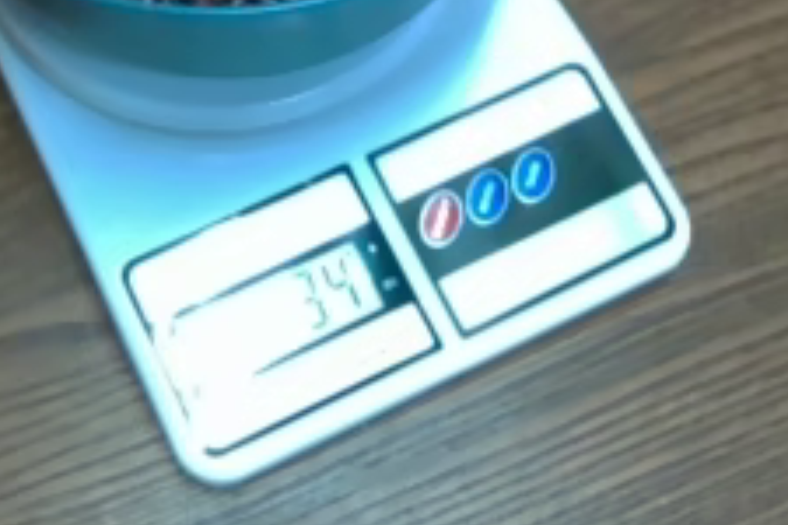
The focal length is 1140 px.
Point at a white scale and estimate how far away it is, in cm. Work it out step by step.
Location: (355, 218)
Edge pixels: (79, 232), (561, 7)
Apparent size = sqrt((561 - 79)^2 + (232 - 7)^2) = 532 px
Physical size ≈ 14.9 cm
Depth = focal length * physical size / apparent size = 1140 * 14.9 / 532 = 31.9 cm
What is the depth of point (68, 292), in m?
0.32
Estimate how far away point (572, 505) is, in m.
0.29
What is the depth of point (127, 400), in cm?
30.8
